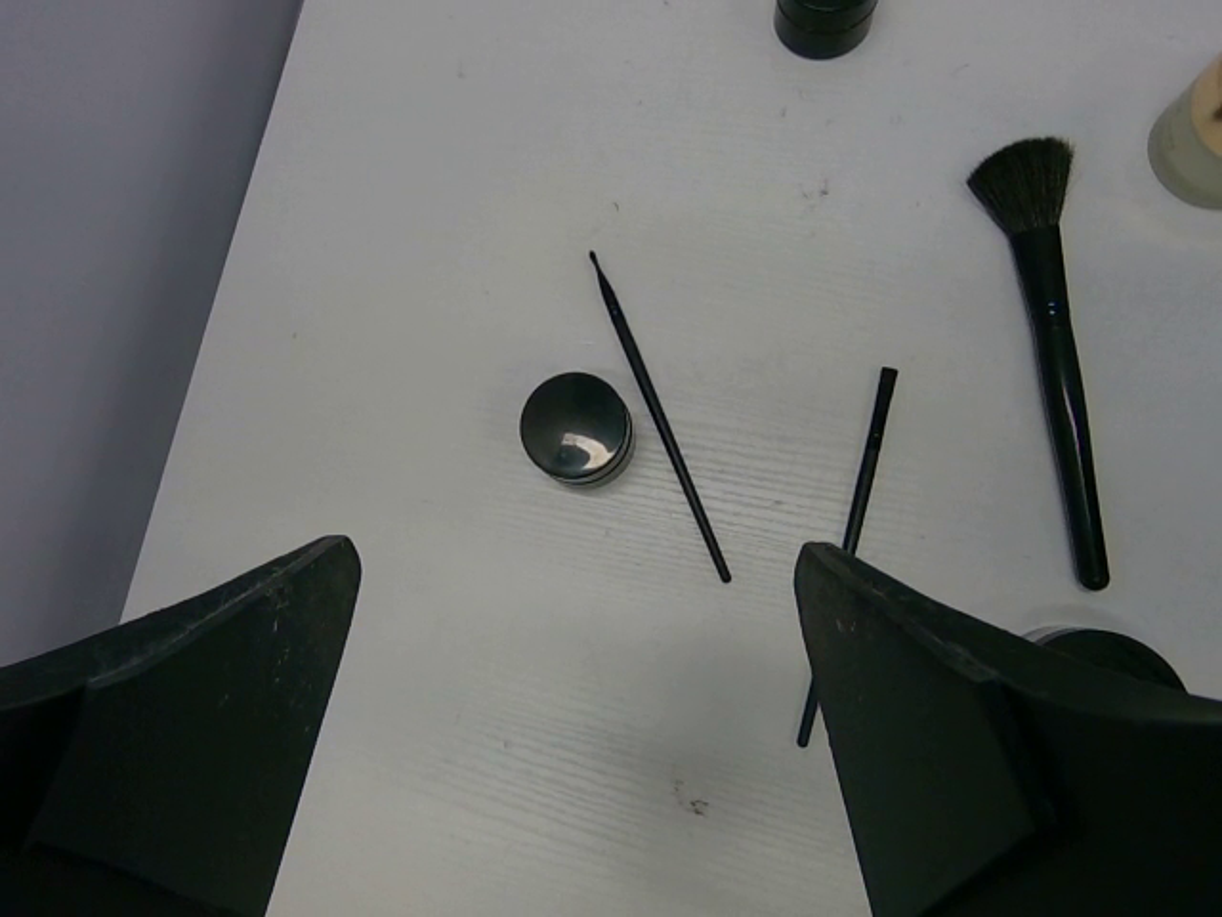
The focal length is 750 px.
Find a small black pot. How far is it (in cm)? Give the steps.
Position in the image: (575, 426)
Opposite edges: (576, 373), (576, 486)
Apparent size = 486 - 373 = 113 px
Actual size ≈ 4.7 cm
Depth = focal length * actual size / apparent size = 750 * 4.7 / 113 = 31.2 cm
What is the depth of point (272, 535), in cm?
35.3
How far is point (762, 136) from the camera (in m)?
0.35
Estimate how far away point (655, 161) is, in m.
0.35
